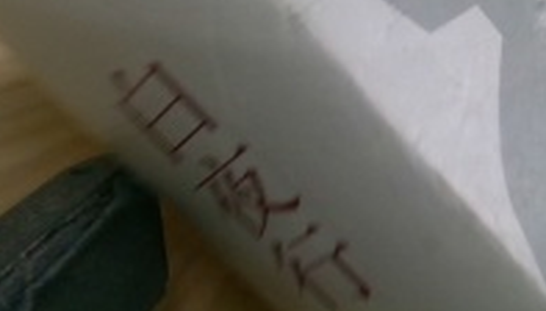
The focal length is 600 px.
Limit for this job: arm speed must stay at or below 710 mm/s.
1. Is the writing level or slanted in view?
Slanted
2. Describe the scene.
A blurry close-up shows a pale surface running diagonally across the view, with dark red characters on it. A dark gripper finger is at the lower left over a wood-toned surface, and a bright white shape with a jagged edge is at the upper right against grey.
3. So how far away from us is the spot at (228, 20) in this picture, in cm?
6.5 cm
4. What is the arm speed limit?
The arm speed limit is 710 mm/s.
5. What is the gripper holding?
Nothing clearly held
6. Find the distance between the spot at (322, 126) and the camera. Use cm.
6.7 cm
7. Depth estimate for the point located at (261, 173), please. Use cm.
8.2 cm
